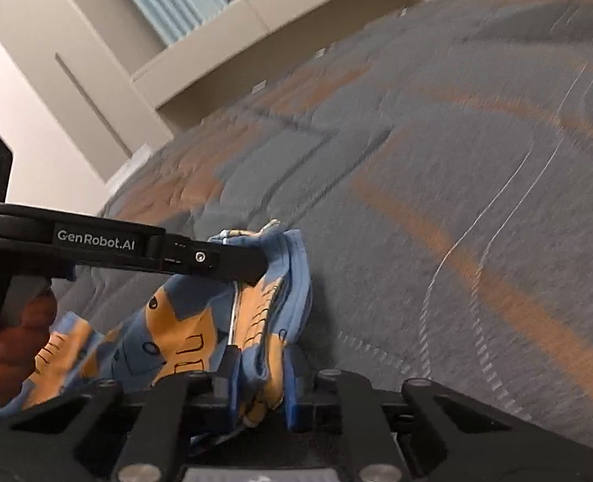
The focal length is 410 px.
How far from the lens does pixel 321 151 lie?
0.45 metres

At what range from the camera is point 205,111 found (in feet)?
7.36

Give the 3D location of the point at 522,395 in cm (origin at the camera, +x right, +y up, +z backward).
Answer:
(8.3, -5.4, -12.5)

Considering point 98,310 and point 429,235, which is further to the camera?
point 98,310

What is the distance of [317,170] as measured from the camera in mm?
404

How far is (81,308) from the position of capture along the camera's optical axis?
1.575 ft

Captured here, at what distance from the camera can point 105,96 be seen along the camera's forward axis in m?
1.85

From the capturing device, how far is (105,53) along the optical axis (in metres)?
1.73

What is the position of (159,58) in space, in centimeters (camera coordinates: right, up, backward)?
(-63.2, 87.8, -173.7)

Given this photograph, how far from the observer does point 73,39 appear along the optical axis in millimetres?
1687

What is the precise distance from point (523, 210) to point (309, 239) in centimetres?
15.3

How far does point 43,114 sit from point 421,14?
6.453 ft

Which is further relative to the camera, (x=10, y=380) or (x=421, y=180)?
(x=421, y=180)

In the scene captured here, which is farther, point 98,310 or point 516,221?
point 98,310

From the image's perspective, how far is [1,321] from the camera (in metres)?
0.17

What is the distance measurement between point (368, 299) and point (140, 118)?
199.8 centimetres

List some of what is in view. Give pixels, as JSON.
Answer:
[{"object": "pants", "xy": [256, 293]}]

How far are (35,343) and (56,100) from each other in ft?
7.29
